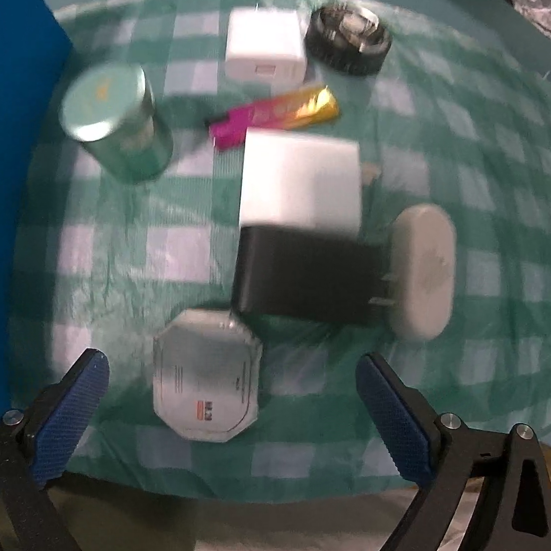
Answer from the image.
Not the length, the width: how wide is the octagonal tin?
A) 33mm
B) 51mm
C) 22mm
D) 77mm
B)
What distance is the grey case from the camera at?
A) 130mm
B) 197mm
A)
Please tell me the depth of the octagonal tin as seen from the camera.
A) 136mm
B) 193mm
A)
